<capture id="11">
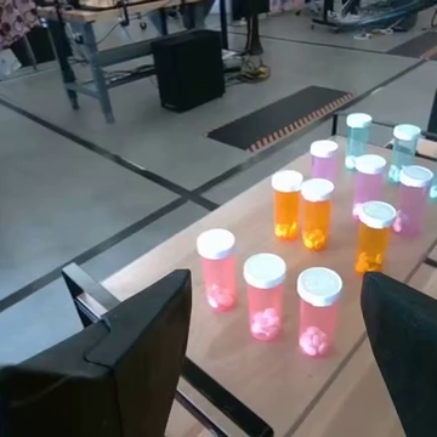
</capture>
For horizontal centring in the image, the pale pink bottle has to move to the left.
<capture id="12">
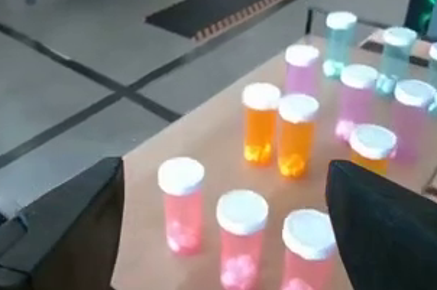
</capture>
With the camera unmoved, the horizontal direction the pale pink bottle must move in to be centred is left.
